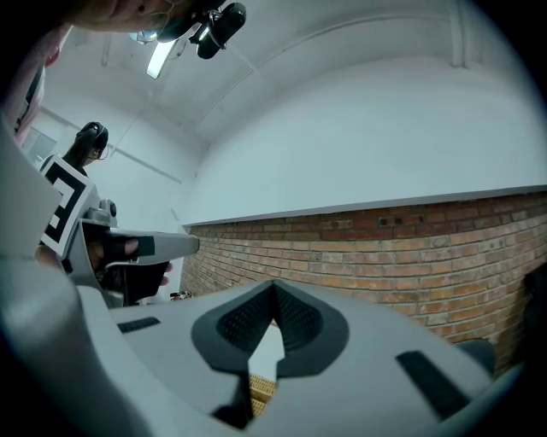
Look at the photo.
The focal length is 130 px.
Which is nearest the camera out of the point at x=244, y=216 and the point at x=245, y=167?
The point at x=244, y=216
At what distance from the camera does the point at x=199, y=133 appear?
About 1.98 m
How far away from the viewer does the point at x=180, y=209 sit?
About 1.77 m
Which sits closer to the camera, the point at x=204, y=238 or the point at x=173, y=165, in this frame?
The point at x=204, y=238
